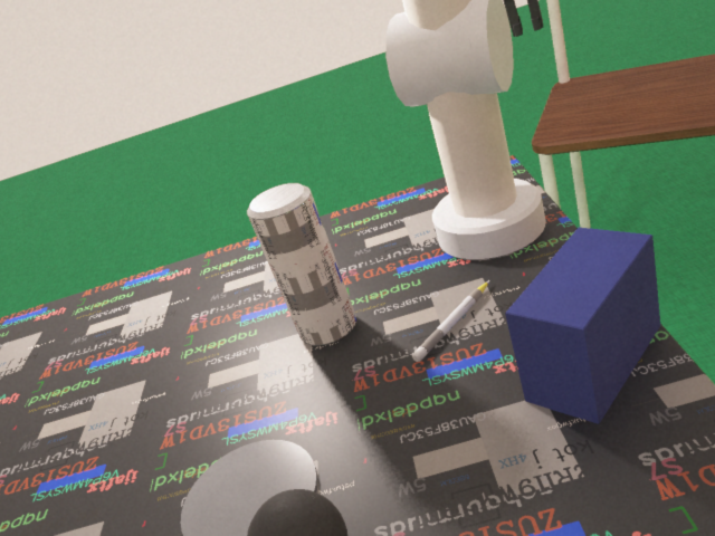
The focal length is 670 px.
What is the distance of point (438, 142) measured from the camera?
1.943 feet

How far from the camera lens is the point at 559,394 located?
0.42m

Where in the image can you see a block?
[585, 322]

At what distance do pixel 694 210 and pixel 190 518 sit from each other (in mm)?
1866

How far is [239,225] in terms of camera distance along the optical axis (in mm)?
2830

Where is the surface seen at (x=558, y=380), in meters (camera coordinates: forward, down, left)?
(0.417, 0.070, -0.124)

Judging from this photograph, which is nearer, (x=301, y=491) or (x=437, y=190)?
(x=301, y=491)

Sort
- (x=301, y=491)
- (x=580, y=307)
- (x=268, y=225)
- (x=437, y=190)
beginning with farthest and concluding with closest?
1. (x=437, y=190)
2. (x=268, y=225)
3. (x=580, y=307)
4. (x=301, y=491)

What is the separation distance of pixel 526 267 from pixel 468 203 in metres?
0.08

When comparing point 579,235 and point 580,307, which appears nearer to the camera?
point 580,307

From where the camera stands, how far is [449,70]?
53.2cm

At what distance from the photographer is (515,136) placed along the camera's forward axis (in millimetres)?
2753

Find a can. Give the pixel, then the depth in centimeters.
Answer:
[303,264], 52.8 centimeters

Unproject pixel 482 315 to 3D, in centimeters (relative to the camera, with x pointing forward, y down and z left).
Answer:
(54.4, 3.9, -10.1)

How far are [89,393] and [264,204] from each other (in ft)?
0.86

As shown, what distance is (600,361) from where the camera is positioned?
40.3cm

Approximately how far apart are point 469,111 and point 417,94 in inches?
1.81

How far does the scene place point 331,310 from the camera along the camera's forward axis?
1.817 ft

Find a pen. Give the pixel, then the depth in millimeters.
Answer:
(448, 323), 536 millimeters

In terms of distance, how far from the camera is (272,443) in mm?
482
